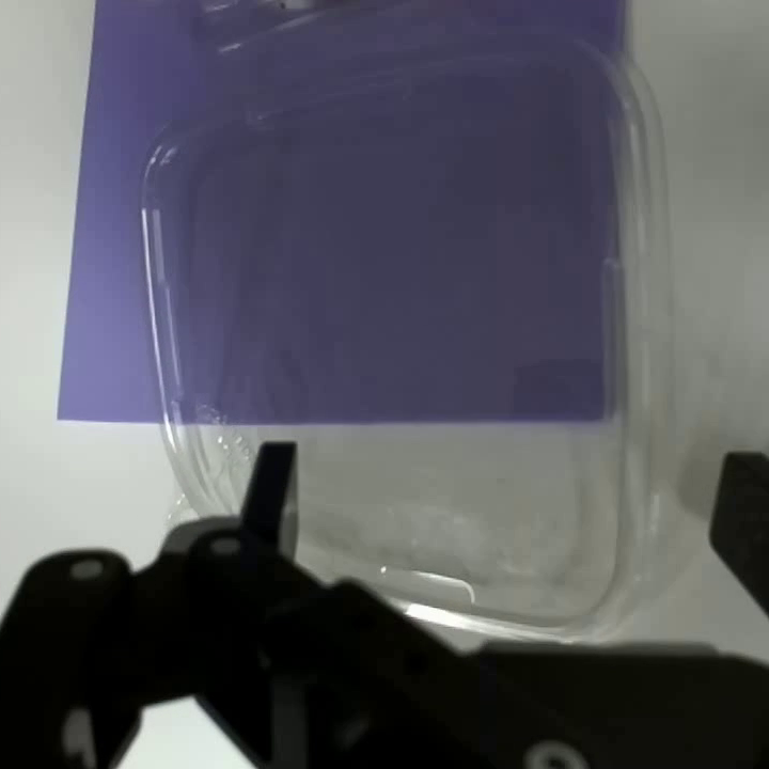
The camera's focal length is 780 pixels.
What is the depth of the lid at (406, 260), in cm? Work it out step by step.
Physical size ≈ 17.4 cm
Edge pixels: (390, 51), (434, 620)
Size in the image = √((434 - 390)² + (620 - 51)²) = 571 px
Depth = focal length · physical size / size in the image = 780 · 17.4 / 571 = 23.8 cm
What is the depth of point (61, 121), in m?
0.39
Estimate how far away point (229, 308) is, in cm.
29.0
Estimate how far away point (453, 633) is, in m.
0.21
